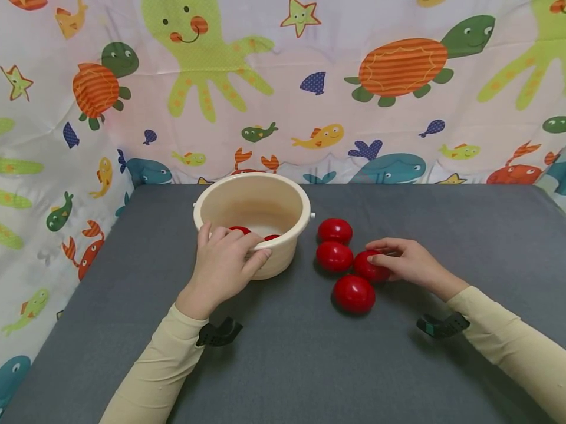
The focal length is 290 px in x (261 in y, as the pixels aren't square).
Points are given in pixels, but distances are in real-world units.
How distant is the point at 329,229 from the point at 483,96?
405 millimetres

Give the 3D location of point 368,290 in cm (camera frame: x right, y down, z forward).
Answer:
(13.9, 14.5, 48.6)

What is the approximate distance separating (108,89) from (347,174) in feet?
1.920

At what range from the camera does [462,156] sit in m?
0.684

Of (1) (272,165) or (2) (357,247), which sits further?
(1) (272,165)

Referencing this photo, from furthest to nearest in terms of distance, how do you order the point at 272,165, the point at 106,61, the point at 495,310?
1. the point at 272,165
2. the point at 106,61
3. the point at 495,310

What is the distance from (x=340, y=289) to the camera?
19.57 inches

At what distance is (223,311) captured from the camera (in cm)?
49.8

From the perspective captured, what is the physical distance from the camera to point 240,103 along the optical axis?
0.591 meters

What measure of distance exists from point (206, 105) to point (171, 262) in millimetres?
383

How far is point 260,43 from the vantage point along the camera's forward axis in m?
0.502

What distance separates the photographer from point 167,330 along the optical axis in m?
0.341

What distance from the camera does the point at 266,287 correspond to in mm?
534

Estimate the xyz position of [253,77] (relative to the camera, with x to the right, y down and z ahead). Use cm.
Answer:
(-5.7, -28.8, 55.0)

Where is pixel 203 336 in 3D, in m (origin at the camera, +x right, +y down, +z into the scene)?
(-0.103, 0.179, 0.363)

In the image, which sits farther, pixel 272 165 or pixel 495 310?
pixel 272 165

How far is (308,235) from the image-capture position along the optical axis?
2.051 feet

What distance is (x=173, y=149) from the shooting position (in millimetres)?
684

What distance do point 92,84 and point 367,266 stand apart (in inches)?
26.24

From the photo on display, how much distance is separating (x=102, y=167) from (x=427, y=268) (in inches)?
25.66

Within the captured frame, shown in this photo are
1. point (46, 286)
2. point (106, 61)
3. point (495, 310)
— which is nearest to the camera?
point (495, 310)

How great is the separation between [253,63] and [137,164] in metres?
0.427
